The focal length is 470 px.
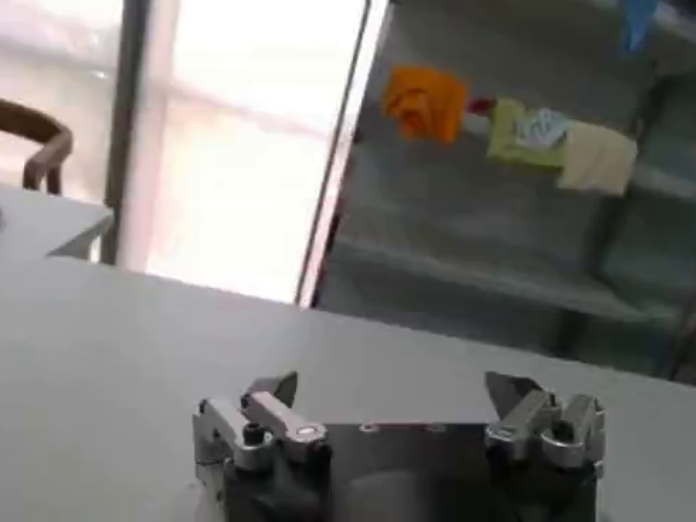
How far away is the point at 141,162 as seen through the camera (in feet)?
5.432

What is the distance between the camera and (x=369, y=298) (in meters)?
1.581

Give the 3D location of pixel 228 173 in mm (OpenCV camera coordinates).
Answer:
(-417, -306, 1665)

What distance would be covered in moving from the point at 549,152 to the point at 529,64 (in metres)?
0.486

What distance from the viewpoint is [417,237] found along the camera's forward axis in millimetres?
1332

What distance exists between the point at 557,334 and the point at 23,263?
5.256ft

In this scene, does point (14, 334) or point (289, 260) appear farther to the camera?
point (289, 260)

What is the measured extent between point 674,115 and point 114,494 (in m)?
1.700

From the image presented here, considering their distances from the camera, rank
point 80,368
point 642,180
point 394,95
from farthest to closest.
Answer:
point 642,180 → point 394,95 → point 80,368

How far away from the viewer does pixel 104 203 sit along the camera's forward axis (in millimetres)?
1694

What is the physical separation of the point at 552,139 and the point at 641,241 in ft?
2.294

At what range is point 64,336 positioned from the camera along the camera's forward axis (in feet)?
1.362

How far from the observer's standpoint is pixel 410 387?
0.481 m

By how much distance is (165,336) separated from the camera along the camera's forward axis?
454 millimetres

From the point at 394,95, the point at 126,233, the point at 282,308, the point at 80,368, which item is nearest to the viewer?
the point at 80,368

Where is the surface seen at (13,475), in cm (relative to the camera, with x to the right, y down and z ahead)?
(-19.7, 12.7, 28.0)

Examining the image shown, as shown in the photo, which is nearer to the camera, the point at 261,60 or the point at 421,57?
the point at 421,57

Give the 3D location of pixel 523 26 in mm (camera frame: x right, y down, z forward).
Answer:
(524, -699, 1374)

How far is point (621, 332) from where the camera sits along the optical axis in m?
1.415

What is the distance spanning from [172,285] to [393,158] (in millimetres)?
1029

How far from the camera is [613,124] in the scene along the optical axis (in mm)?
1488

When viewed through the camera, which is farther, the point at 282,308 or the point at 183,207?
the point at 183,207

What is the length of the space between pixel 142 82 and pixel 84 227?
1.122m
